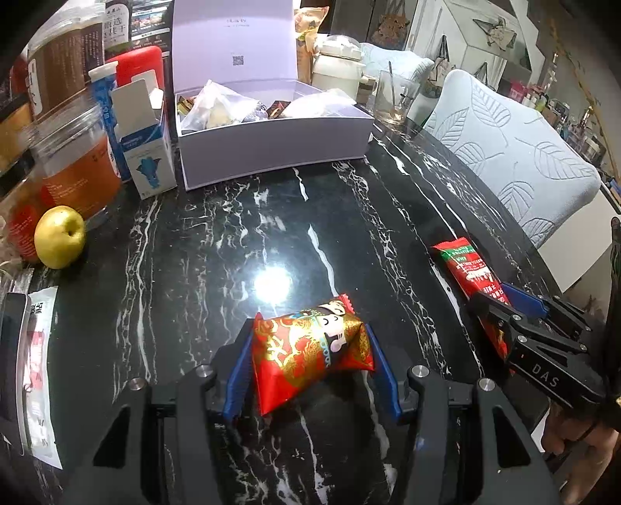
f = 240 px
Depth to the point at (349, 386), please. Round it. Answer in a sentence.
From the lens, the point at (349, 386) is about 12 centimeters away.
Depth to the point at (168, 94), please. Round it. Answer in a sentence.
From the lens, the point at (168, 94) is about 27 centimeters away.
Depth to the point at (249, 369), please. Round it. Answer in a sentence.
From the lens, the point at (249, 369) is about 9 centimeters away.
